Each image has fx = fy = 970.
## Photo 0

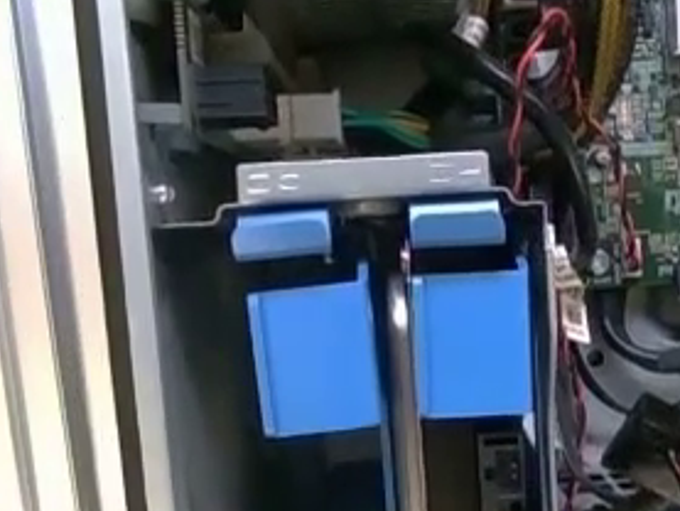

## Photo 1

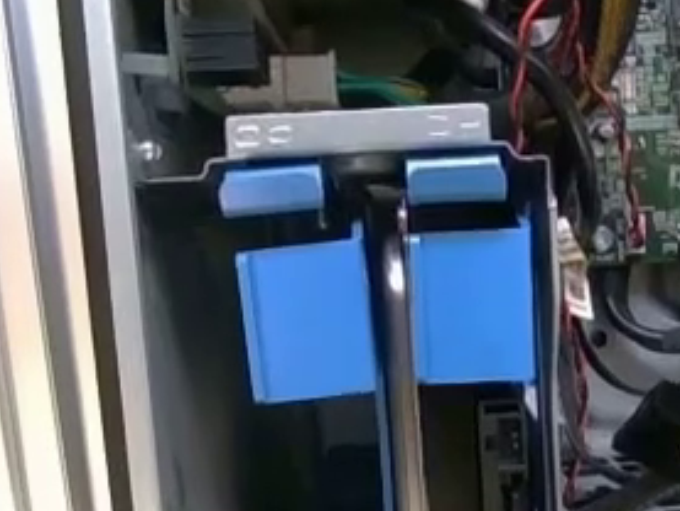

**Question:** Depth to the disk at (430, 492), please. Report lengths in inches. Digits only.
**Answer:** 6.8

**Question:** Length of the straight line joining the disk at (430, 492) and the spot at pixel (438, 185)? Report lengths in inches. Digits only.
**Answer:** 2.2

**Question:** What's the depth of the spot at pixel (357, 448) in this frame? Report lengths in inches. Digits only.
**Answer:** 12.4

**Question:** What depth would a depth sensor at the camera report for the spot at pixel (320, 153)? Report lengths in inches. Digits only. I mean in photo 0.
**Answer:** 9.4

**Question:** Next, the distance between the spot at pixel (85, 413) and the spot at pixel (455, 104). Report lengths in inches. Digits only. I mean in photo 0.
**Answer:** 6.5

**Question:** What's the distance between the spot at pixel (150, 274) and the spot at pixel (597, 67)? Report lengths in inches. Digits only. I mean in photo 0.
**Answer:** 5.4

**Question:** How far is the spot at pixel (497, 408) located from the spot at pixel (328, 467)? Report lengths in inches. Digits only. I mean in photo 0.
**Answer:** 6.3

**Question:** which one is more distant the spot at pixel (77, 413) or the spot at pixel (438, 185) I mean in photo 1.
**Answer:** spot at pixel (77, 413)

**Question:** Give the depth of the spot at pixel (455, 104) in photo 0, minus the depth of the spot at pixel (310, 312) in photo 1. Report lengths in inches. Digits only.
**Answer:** 5.4

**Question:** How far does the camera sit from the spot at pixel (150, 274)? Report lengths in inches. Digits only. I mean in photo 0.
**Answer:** 6.5

